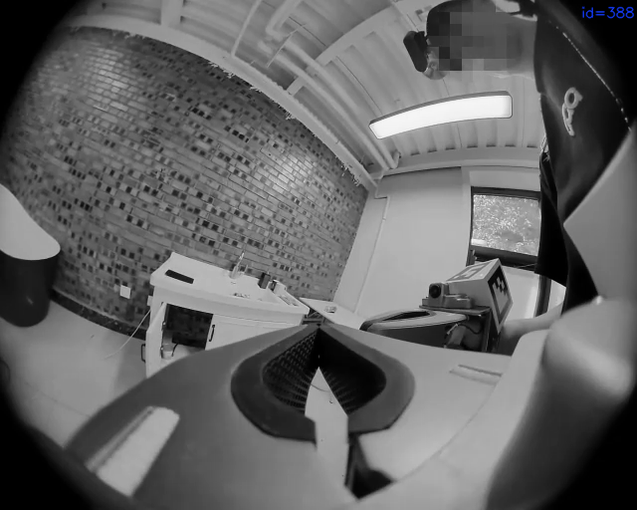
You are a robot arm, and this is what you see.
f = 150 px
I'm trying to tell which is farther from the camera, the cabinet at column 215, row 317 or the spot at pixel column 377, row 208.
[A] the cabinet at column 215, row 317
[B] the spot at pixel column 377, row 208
[B] the spot at pixel column 377, row 208
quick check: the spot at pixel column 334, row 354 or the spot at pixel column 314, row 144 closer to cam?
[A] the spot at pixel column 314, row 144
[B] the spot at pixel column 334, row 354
[B] the spot at pixel column 334, row 354
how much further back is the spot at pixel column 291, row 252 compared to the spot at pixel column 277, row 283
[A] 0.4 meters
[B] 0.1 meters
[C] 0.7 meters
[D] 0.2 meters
[D] 0.2 meters
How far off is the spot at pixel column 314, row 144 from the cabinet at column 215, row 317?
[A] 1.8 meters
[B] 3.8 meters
[A] 1.8 meters
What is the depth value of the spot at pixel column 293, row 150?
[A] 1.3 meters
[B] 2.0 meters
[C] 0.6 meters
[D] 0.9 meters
[A] 1.3 meters
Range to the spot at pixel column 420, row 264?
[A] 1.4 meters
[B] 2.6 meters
[A] 1.4 meters
